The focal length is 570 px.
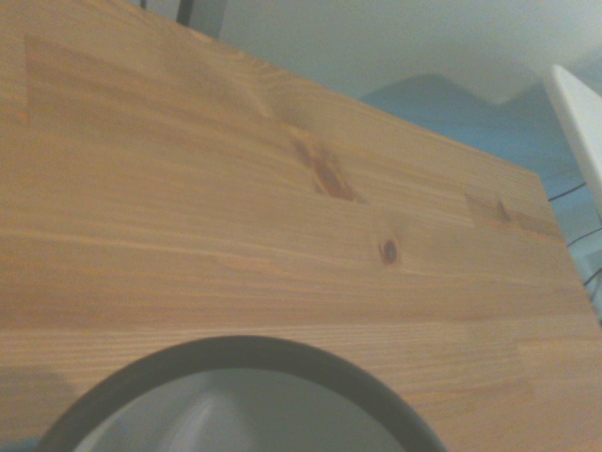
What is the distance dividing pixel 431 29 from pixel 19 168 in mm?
700

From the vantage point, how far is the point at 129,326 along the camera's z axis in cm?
24.1

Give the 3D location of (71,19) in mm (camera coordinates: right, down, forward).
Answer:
(-115, -104, 290)

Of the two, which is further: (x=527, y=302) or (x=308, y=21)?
(x=308, y=21)

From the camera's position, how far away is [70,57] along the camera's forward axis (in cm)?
27.8

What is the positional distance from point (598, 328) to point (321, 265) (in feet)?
1.113

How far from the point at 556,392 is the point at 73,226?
0.368 metres

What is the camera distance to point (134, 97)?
0.294m

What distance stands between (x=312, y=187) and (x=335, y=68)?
21.54 inches

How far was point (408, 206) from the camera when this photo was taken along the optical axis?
0.421 m

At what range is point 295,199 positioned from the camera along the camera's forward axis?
343 mm

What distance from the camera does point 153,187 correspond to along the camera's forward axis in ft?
0.910

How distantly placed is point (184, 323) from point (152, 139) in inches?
3.78

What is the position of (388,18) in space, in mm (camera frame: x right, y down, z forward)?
(120, -284, 787)

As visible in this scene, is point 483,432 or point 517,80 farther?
point 517,80

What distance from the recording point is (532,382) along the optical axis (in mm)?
421

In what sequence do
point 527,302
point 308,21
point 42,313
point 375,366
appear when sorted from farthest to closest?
point 308,21 → point 527,302 → point 375,366 → point 42,313

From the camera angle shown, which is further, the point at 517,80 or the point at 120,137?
the point at 517,80

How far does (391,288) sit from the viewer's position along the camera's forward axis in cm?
36.5

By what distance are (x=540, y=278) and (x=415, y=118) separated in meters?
0.539

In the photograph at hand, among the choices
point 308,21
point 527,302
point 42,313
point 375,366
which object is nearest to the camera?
point 42,313

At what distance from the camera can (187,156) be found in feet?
0.986

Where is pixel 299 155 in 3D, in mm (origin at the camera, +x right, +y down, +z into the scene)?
(-1, -45, 363)
